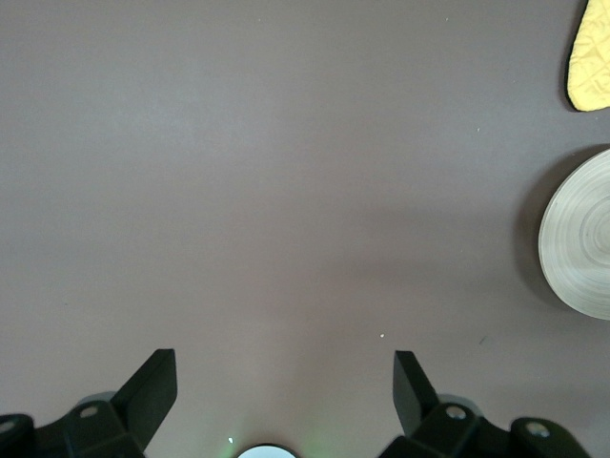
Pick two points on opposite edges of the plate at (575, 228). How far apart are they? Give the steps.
Actual size ≈ 24.1 cm
Edges: (574, 171), (574, 308)
Size in the image = 308 − 171 = 137 px
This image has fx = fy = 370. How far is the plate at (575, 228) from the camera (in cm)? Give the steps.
Distance = focal length × actual size ÷ size in the image = 370 × 24.1 ÷ 137 = 65.1 cm
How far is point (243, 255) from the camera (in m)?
0.649
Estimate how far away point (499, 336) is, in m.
0.682
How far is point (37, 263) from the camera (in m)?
0.650
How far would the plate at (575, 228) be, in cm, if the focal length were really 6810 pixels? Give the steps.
Distance = focal length × actual size ÷ size in the image = 6810 × 24.1 ÷ 137 = 1198.0 cm
